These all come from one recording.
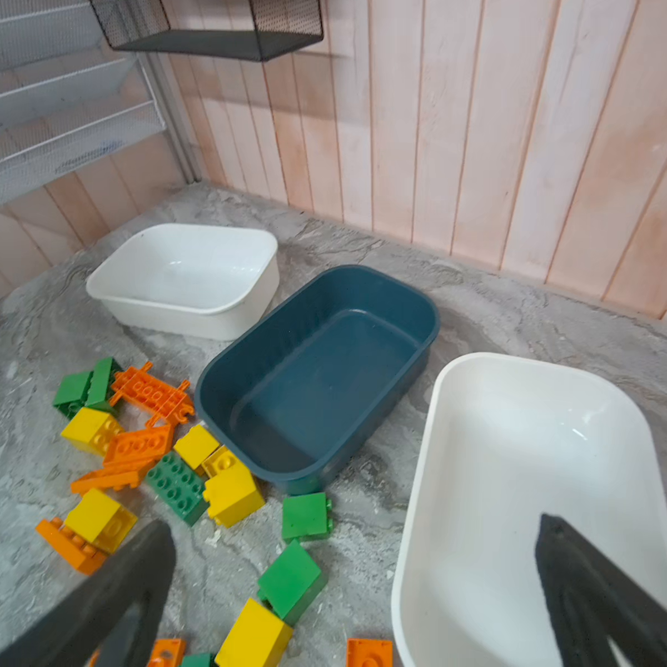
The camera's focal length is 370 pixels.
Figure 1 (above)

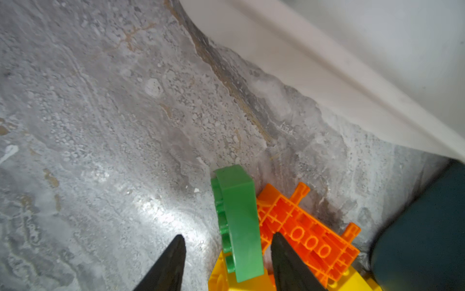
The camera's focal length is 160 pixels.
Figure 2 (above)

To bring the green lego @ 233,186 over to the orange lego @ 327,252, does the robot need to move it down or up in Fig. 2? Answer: down
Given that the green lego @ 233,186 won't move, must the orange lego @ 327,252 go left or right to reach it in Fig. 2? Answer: left
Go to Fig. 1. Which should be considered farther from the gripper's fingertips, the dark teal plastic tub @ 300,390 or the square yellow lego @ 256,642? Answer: dark teal plastic tub
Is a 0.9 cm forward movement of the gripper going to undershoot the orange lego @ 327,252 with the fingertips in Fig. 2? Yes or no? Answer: Yes.
